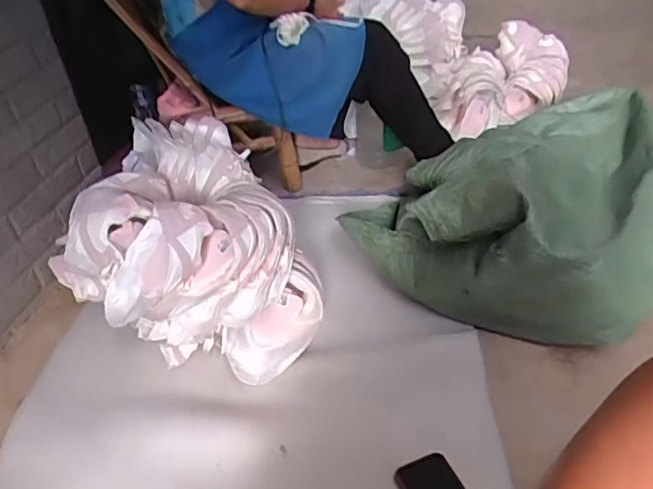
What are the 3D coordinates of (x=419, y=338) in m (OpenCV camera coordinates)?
(0.175, 0.176, 1.109)

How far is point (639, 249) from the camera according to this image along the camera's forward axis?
40.60 inches

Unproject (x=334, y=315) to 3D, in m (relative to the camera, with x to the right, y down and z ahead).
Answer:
(0.016, 0.139, 1.158)

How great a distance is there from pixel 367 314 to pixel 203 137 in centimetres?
49.7

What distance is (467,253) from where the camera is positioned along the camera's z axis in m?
1.159

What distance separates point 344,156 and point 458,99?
1.790 ft

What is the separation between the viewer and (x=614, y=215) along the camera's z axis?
1.161 metres

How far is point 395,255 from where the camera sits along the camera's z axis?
1.214 meters

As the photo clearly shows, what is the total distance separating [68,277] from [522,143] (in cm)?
105.3

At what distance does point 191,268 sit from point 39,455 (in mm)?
373

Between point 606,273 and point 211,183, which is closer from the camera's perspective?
point 606,273

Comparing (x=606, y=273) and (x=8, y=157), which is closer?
(x=606, y=273)

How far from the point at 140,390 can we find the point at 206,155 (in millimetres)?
473

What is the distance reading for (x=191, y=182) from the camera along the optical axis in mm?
1171

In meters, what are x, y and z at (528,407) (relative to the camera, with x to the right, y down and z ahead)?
(0.338, 0.272, 0.983)

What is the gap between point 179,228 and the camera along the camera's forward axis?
922mm

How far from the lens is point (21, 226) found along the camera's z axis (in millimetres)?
1197

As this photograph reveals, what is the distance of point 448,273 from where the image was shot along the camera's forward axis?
3.876 ft

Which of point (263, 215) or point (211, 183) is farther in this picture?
point (211, 183)

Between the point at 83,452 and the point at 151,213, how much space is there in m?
0.394

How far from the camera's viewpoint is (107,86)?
1720 millimetres
